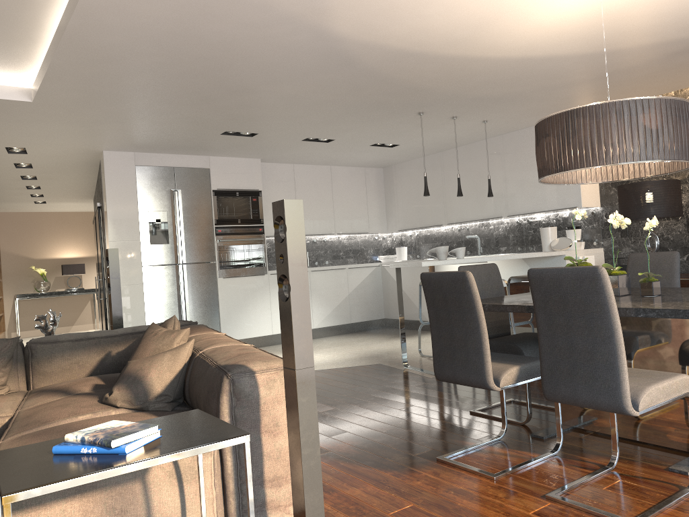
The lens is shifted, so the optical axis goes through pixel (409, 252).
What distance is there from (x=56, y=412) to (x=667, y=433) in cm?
294

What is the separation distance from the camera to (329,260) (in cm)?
913

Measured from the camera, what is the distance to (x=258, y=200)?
25.8ft

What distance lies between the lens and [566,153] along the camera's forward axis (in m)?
2.93

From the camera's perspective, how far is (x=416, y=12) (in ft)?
11.6

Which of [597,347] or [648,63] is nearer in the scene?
[597,347]

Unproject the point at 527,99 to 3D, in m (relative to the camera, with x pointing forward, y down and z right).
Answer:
(5.76, -1.49, 1.14)

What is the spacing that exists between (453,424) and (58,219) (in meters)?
11.5

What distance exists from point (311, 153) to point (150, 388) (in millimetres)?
5327

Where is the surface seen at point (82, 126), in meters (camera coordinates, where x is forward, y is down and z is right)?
(5.60, -1.20, -3.09)

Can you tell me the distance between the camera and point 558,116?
2.97 metres

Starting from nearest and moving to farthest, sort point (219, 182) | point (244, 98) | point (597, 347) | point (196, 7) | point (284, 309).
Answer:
point (284, 309) → point (597, 347) → point (196, 7) → point (244, 98) → point (219, 182)

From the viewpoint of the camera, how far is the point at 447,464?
2.95m

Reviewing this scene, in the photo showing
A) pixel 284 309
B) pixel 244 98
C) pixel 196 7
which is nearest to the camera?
pixel 284 309

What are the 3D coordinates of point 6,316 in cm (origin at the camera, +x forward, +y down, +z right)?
(1159, 126, -790)

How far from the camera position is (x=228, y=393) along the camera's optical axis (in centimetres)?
226

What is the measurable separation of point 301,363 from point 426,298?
1074 millimetres

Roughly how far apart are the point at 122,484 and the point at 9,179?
7.73m

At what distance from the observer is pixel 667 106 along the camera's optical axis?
2807mm

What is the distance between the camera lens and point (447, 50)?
4.24 meters

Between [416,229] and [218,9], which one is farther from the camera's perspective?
[416,229]

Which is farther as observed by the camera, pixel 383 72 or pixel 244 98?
pixel 244 98

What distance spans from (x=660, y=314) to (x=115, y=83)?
410 cm
